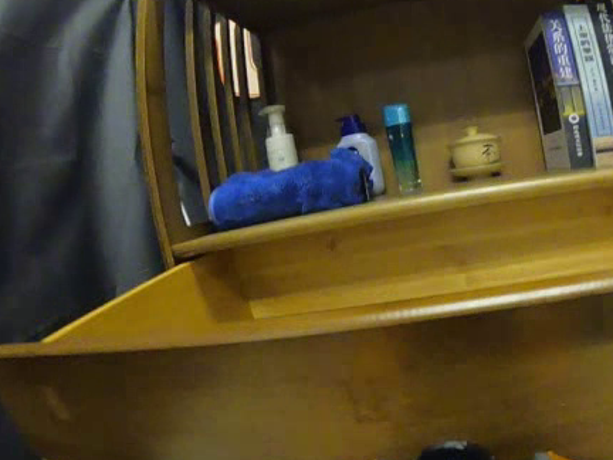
Query: How far away from the viewer does point (486,185) sit? (in m) A rough figure will do.
Result: approx. 0.38 m
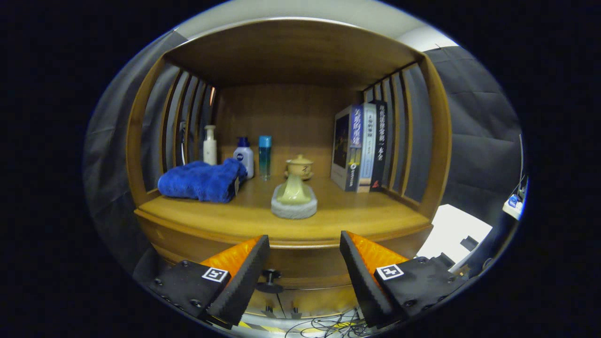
Query: How far away from the viewer does the teal bottle at pixel (264,157) sit? (in m) A rough figure will do.
Result: approx. 0.44 m
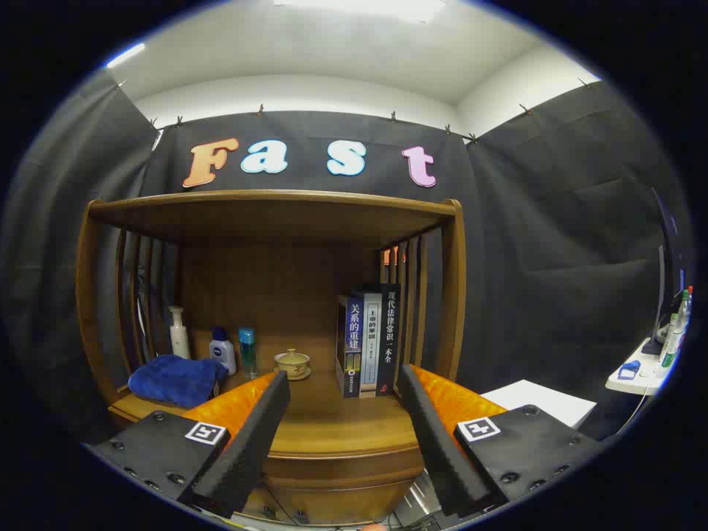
Query: How far away from the viewer does point (386,144) sit? (in m) A rough figure will do.
Result: approx. 1.13 m
